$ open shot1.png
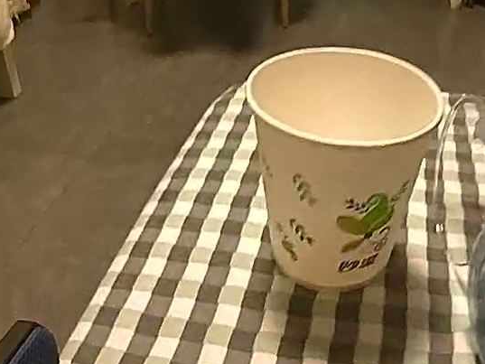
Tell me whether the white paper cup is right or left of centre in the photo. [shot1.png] right
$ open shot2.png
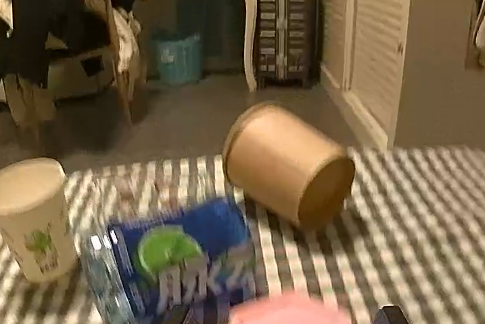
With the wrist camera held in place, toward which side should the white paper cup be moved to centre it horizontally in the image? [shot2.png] right
